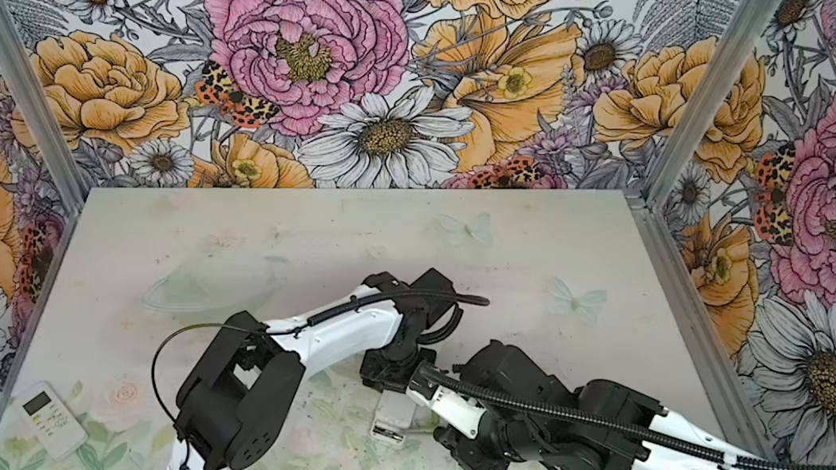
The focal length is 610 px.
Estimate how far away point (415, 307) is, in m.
0.718
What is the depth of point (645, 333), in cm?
103.5
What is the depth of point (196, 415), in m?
0.584
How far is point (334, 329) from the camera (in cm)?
63.3
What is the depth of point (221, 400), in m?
0.587
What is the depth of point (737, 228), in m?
1.034
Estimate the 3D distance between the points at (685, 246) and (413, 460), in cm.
71.6
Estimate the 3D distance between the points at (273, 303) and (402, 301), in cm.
41.8
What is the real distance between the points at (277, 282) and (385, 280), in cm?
39.4
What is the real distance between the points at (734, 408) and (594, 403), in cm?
59.4
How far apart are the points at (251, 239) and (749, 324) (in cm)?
87.4
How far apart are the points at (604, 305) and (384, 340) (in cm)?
55.1
